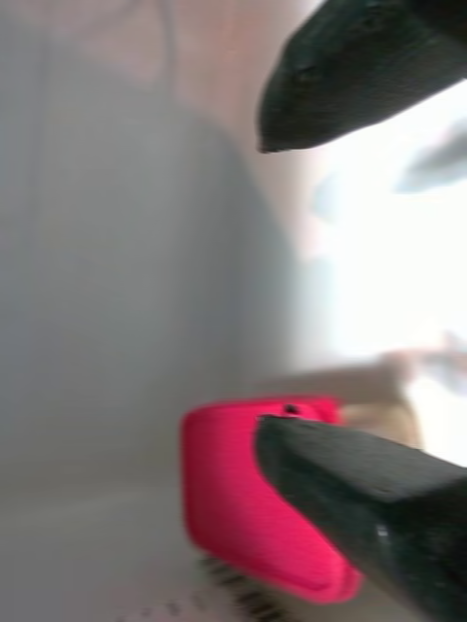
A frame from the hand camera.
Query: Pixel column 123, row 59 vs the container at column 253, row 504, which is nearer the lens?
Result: The container at column 253, row 504
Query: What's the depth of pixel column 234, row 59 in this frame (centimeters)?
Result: 28.2 cm
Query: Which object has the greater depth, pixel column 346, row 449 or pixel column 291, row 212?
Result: Pixel column 291, row 212
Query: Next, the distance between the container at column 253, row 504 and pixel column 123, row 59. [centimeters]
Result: 27.7 cm
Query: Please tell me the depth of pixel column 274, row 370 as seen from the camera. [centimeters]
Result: 23.5 cm
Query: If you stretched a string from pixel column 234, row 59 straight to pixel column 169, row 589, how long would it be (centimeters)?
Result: 32.4 cm
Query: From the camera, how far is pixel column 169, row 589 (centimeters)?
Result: 17.4 cm
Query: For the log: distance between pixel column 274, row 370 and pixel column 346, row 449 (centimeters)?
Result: 16.0 cm
